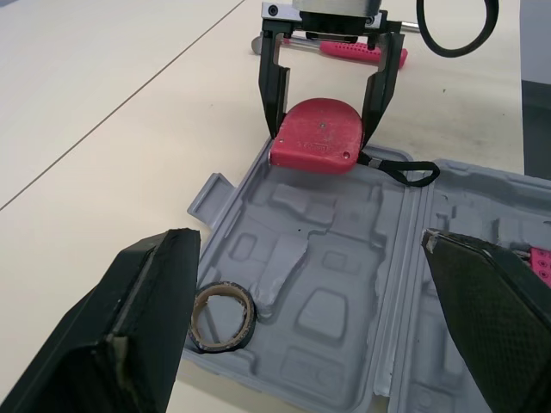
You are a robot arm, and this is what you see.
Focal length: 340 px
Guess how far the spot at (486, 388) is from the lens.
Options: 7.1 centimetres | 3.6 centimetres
7.1 centimetres
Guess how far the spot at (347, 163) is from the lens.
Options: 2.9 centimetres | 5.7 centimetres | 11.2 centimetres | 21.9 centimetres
21.9 centimetres
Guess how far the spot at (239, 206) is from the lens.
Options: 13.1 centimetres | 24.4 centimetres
24.4 centimetres
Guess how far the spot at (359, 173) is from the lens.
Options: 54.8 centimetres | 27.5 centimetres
27.5 centimetres
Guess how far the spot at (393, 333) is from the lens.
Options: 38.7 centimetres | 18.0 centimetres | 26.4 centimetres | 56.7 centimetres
18.0 centimetres
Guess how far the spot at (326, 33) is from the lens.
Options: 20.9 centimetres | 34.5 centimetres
20.9 centimetres
